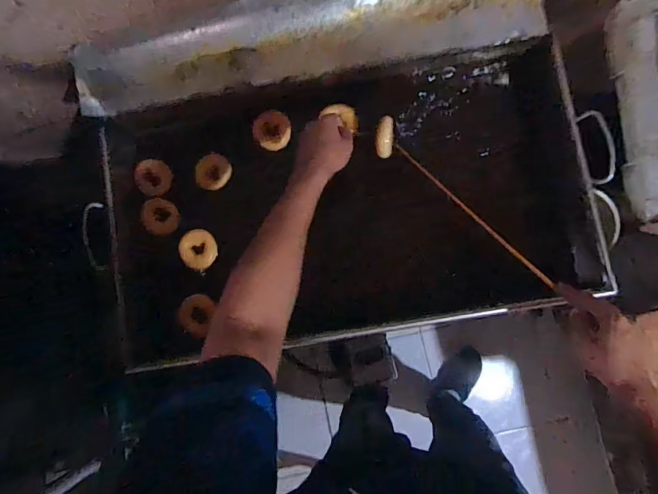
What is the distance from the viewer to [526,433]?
142.7cm

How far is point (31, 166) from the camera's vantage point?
0.896 meters

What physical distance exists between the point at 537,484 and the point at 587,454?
0.230 meters

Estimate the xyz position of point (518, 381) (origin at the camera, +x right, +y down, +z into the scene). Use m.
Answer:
(0.706, 0.499, 1.557)

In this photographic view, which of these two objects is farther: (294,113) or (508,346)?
(508,346)

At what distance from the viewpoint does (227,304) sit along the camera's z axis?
474mm

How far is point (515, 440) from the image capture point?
140.8 centimetres

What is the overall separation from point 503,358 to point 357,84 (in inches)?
47.24

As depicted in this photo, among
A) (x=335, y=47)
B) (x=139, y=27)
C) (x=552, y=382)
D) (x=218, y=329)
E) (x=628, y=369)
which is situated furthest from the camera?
(x=552, y=382)

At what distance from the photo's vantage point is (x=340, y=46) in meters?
0.777

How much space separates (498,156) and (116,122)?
738 millimetres

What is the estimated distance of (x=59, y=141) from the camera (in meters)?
0.935

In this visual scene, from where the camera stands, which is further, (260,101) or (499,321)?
(499,321)

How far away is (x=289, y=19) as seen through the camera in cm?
74.3

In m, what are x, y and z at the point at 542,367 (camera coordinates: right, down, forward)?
(0.783, 0.444, 1.536)

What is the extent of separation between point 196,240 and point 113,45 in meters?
0.370

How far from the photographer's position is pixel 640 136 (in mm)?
744

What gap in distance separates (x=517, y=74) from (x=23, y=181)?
1.020 meters

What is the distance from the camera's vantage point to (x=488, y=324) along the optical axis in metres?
1.564

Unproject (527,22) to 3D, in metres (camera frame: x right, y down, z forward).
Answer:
(0.351, -0.395, 0.737)

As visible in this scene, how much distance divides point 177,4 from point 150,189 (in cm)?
33.1

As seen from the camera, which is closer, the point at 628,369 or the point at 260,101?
the point at 628,369

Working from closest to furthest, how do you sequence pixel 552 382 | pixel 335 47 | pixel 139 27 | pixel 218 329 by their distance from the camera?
1. pixel 218 329
2. pixel 139 27
3. pixel 335 47
4. pixel 552 382
